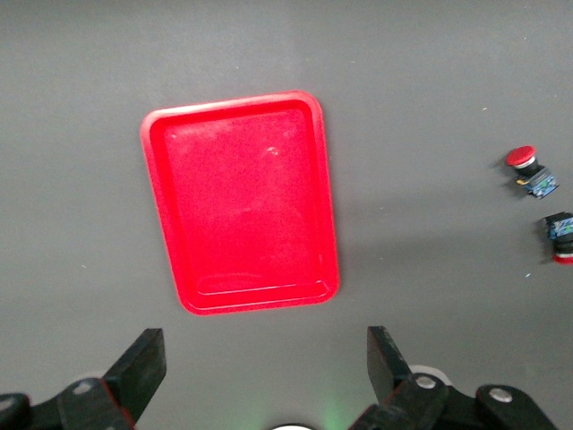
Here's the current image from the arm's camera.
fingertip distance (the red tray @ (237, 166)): 40.8 cm
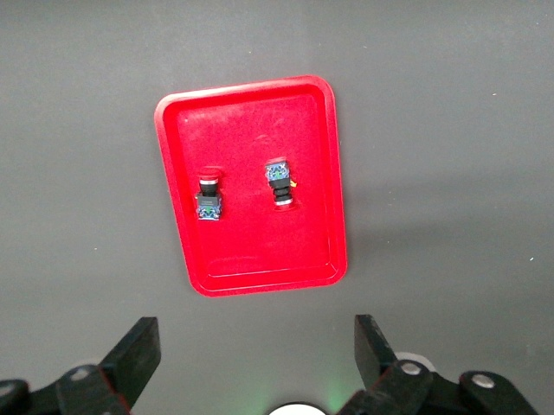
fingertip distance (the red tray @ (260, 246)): 41.2 cm
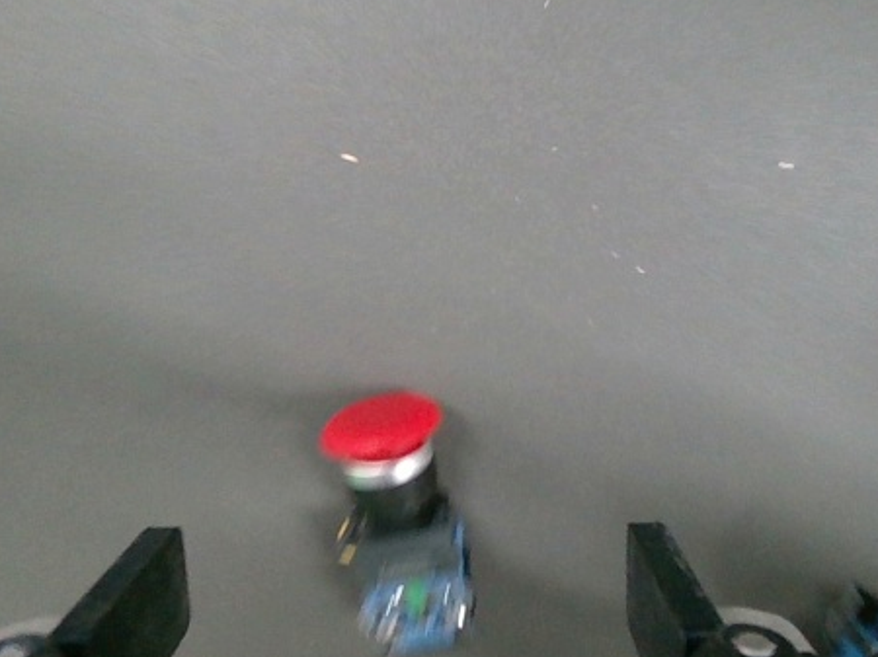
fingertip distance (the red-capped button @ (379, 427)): 7.6 cm
